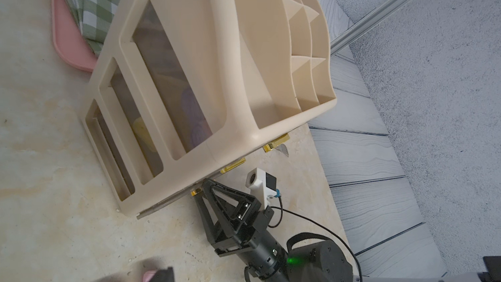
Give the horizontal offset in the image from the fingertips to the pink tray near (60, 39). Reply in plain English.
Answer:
25.0 centimeters to the left to line up with the pink tray near (60, 39).
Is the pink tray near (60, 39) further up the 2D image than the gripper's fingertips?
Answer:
Yes.
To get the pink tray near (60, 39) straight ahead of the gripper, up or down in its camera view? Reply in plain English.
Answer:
Up.
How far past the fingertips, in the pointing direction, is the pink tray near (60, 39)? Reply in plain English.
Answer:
29.8 centimeters in the pointing direction.
